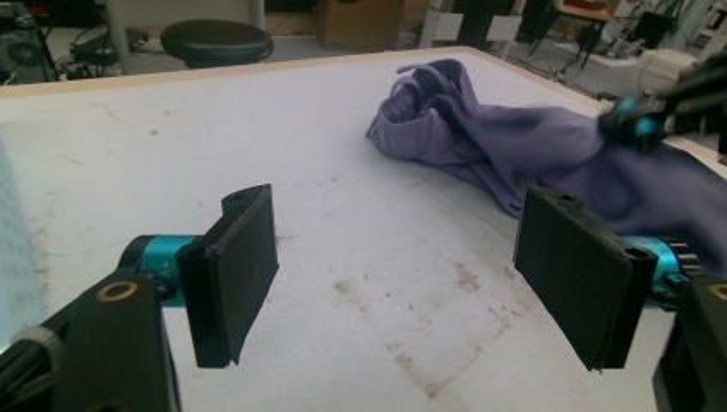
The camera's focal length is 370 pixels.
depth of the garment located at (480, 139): 28.6 cm
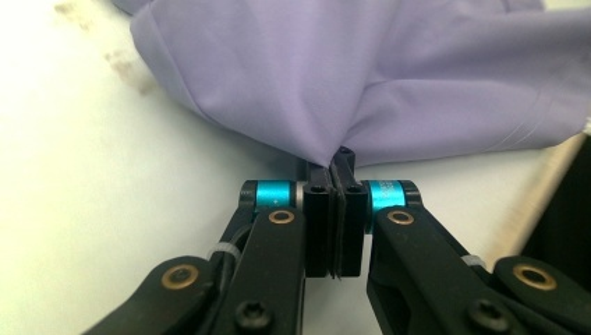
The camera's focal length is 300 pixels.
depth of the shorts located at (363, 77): 9.6 cm
